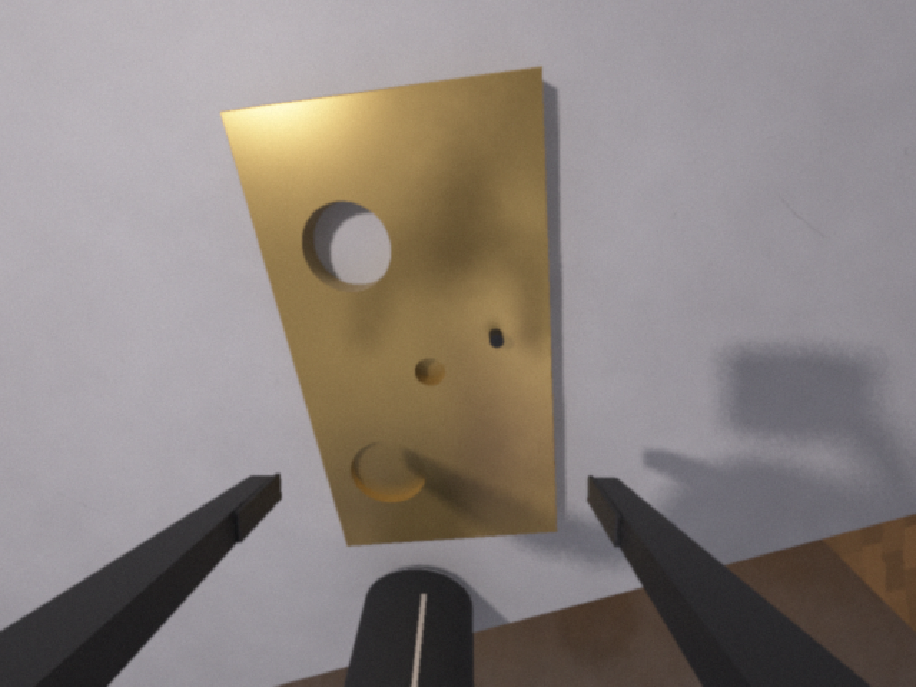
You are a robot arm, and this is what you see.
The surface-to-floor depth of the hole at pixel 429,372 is 0.3 inches.
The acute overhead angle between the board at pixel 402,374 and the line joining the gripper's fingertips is 84 deg.
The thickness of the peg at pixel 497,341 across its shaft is 0.2 inches.
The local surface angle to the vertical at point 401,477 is 90 deg.
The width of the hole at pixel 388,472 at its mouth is 1.5 inches.
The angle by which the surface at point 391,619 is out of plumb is 0 deg.
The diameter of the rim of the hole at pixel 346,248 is 1.4 inches.
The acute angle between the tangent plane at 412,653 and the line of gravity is 0 deg.
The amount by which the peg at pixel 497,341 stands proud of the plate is 0.3 inches.
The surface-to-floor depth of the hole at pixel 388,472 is 0.2 inches.
